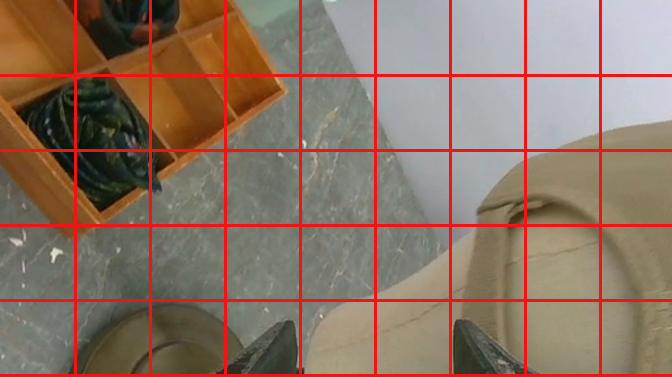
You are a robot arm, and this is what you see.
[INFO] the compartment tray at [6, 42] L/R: left
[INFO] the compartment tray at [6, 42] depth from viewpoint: 0.360 metres
